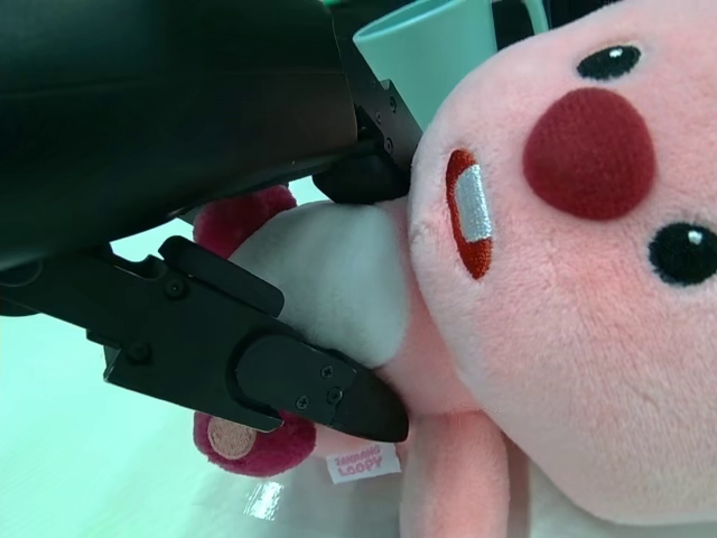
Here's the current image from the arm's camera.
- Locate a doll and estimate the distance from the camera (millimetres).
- x=560, y=315, 74 mm
